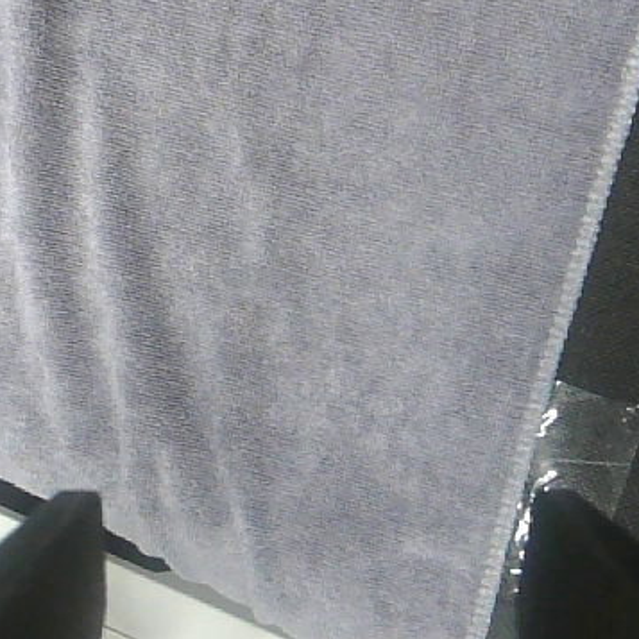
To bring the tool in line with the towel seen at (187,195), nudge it left.
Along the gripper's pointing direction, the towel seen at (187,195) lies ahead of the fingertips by 18.3 cm.
